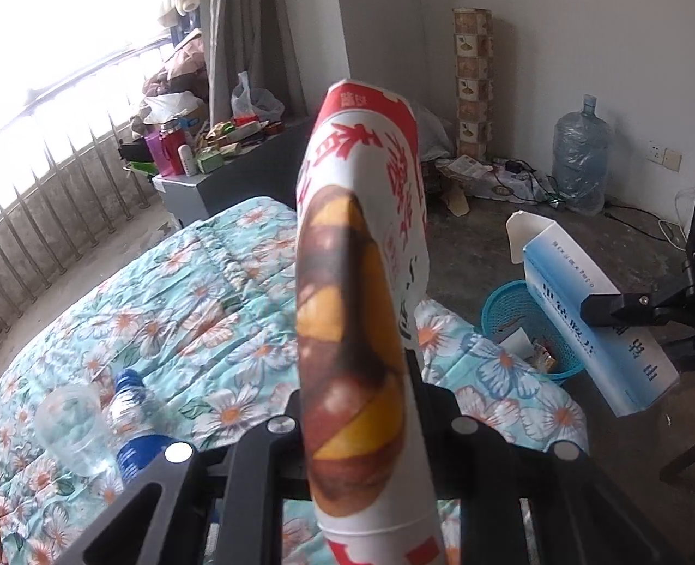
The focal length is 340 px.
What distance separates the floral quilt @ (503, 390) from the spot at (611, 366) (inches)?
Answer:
4.1 in
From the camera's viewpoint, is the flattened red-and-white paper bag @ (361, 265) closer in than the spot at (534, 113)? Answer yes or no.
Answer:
yes
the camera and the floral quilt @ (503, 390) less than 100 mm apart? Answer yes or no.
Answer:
no
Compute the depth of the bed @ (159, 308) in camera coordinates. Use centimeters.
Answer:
36.6 cm
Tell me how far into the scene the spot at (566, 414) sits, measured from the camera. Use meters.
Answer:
0.212 m
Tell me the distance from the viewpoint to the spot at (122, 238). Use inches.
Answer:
67.0 in
